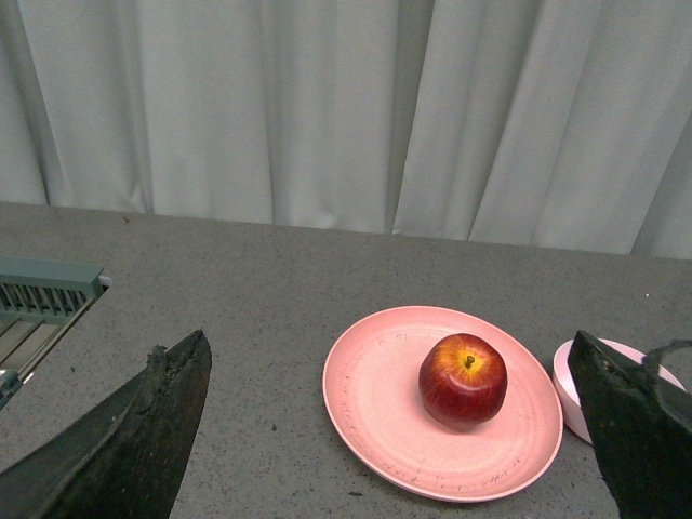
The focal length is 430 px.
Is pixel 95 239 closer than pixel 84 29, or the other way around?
pixel 84 29

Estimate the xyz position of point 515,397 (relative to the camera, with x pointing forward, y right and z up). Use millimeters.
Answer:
(437, 173, -134)

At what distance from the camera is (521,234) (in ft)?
2.290

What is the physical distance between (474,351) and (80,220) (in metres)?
0.680

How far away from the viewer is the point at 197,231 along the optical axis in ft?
2.325

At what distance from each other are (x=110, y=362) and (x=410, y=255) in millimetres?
430

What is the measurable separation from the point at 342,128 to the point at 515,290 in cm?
34.2

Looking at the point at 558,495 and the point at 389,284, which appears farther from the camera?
the point at 389,284

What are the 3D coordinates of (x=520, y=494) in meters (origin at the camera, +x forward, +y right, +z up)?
(0.364, 0.149, -0.194)

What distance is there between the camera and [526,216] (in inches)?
26.70

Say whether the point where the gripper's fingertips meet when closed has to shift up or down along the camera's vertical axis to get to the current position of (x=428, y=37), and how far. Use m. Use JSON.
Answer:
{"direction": "up", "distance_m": 0.311}

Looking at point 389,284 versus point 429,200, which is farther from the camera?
point 429,200

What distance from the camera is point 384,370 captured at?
461mm

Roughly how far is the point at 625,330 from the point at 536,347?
135mm

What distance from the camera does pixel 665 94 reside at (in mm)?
570

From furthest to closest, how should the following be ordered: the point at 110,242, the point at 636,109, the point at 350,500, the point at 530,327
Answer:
the point at 110,242, the point at 636,109, the point at 530,327, the point at 350,500

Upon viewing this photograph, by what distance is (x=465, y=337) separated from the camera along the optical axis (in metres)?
0.403

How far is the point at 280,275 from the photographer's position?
2.016 ft

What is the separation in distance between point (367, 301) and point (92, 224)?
48.9 cm

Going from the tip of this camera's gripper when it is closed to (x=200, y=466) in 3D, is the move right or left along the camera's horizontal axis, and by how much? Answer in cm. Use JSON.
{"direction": "left", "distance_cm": 13.5}

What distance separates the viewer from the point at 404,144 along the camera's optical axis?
65.1cm

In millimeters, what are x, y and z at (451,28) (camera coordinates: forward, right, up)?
(540, 134, 299)

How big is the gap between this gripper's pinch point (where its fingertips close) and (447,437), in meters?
0.339

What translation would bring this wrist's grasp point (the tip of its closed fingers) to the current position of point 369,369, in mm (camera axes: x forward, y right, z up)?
(359, 16, -92)

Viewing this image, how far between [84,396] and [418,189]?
0.511 m

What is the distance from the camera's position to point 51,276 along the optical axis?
0.590m

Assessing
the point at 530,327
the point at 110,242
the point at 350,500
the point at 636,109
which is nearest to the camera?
the point at 350,500
